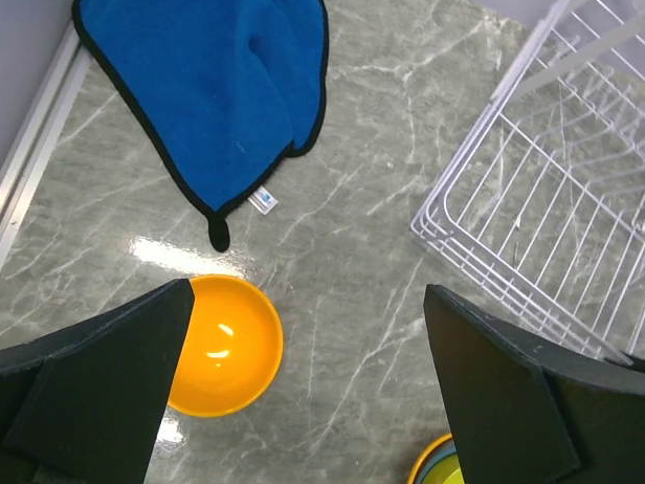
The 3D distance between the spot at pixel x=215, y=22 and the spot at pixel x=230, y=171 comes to 17 centimeters.
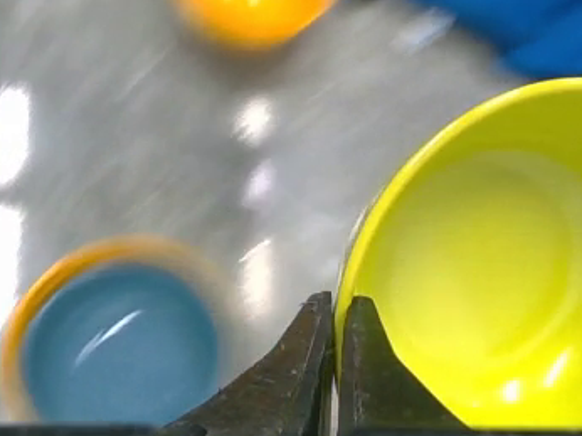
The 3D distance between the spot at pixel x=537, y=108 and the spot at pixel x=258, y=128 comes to 36 centimeters.
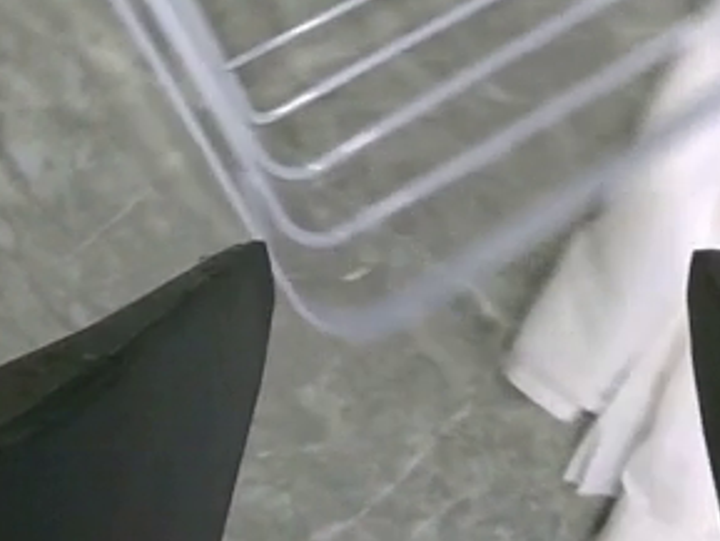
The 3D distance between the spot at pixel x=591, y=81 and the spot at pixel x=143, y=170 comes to 17 centimeters.
